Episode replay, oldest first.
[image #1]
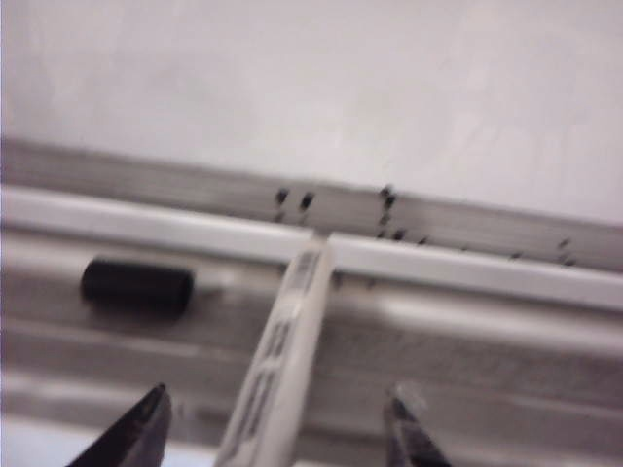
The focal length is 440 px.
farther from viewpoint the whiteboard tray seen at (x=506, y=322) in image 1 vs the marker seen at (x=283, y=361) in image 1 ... The whiteboard tray.
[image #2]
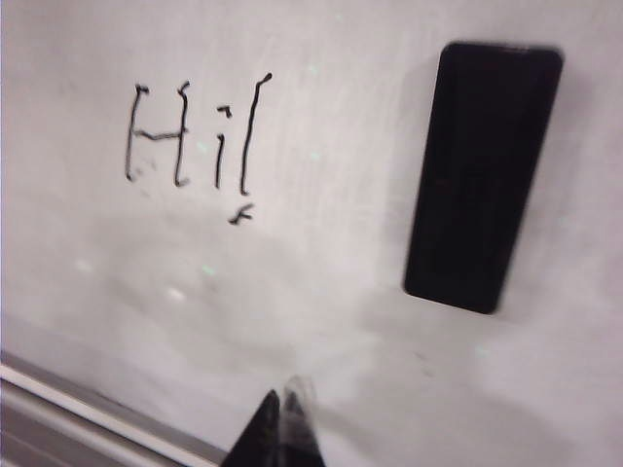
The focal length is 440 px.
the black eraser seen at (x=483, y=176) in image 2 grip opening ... 2 inches.
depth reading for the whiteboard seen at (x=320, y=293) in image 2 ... 11 inches.
